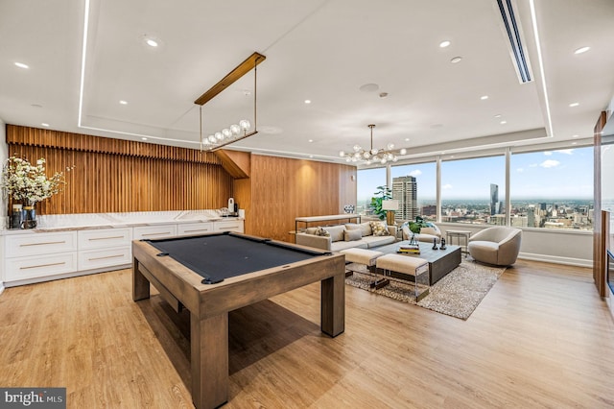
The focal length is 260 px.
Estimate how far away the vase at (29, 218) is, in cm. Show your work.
Endpoints: (29, 205), (28, 229)
Real span ≈ 38.8 cm
Span in pixels = √((29 - 28)² + (229 - 205)²) = 24 px
Distance = focal length · real span / span in pixels = 260 · 38.8 / 24 = 420.3 cm
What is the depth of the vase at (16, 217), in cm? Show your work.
Endpoints: (17, 203), (14, 229)
Real span ≈ 41.6 cm
Span in pixels = √((17 - 14)² + (229 - 203)²) = 26 px
Distance = focal length · real span / span in pixels = 260 · 41.6 / 26 = 416.0 cm
